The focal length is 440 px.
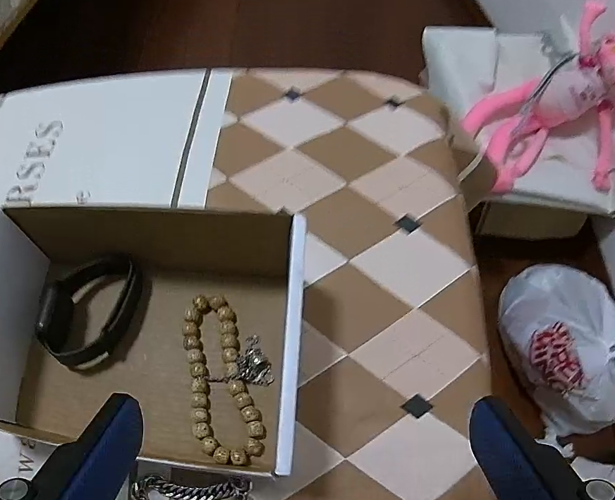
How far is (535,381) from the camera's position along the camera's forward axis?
56.7 centimetres

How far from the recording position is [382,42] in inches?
43.78

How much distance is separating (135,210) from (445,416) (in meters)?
0.20

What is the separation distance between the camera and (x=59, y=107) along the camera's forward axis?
0.34m

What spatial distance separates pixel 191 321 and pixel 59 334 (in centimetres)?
8.3

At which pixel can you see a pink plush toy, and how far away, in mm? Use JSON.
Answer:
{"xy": [570, 96], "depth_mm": 622}

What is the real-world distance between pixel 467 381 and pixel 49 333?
0.814 feet

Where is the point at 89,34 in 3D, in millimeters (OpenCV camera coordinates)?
(-672, -682, 1118)

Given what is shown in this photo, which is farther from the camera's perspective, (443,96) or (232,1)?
(232,1)

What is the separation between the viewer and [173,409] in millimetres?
226

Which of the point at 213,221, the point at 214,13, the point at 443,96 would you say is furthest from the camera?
the point at 214,13

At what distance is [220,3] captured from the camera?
1.19m

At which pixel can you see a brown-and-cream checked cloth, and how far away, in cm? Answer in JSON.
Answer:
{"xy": [379, 251], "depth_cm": 28.0}

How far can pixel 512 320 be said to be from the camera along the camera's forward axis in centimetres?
64.5

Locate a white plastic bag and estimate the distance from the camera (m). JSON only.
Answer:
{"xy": [566, 350], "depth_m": 0.511}

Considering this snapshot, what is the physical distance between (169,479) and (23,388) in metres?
0.11

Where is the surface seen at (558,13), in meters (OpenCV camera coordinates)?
(0.558, -0.541, 0.752)

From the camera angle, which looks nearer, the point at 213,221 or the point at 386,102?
the point at 213,221

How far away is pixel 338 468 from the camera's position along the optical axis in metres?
0.22

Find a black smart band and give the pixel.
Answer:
[90,311]

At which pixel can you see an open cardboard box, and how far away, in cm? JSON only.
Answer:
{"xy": [295, 336], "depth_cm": 17.9}

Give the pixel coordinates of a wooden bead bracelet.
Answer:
[221, 378]

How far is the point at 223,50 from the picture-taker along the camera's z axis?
41.97 inches
